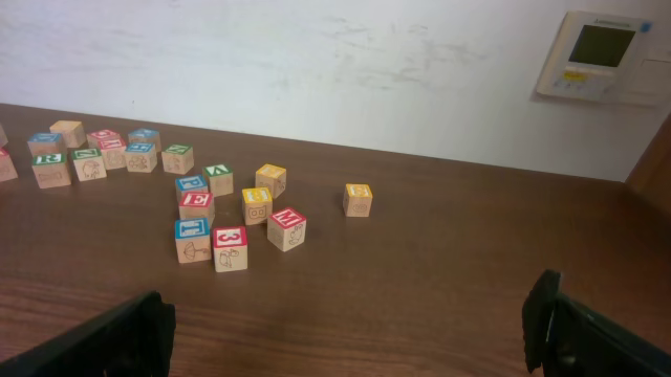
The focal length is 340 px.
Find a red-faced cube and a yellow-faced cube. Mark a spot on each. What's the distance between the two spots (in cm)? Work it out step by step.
Red-faced cube: pixel (229, 237), depth ≈ 32.5 cm
Yellow-faced cube: pixel (271, 174), depth ≈ 43.9 cm
Difference in the image plane ≈ 6.8 cm
Depth difference = 43.9 - 32.5 = 11.4 cm
Distance = √(difference in the image plane² + depth difference²) = √(6.8² + 11.4²) = 13.3 cm
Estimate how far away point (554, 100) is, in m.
0.573
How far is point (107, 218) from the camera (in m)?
0.372
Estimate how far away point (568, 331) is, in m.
0.076
